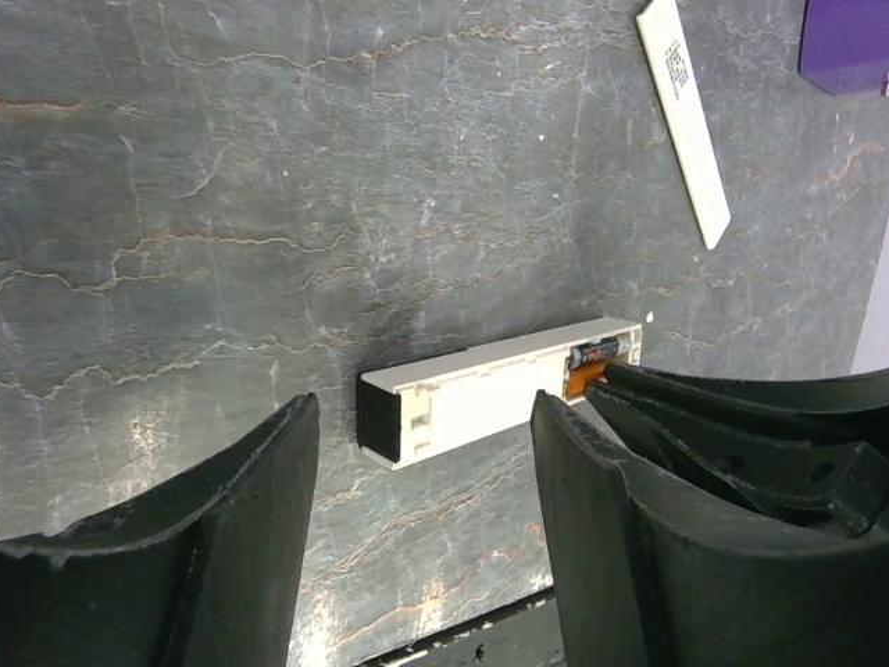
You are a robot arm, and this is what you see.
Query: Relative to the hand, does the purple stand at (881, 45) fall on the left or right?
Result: Right.
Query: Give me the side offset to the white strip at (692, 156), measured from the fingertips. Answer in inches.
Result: I'd say 5.7 inches to the right.
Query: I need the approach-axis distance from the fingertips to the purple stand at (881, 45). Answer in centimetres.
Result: Roughly 29.3 centimetres.
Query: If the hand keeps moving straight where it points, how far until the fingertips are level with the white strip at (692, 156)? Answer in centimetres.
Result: The white strip at (692, 156): 20.1 centimetres.
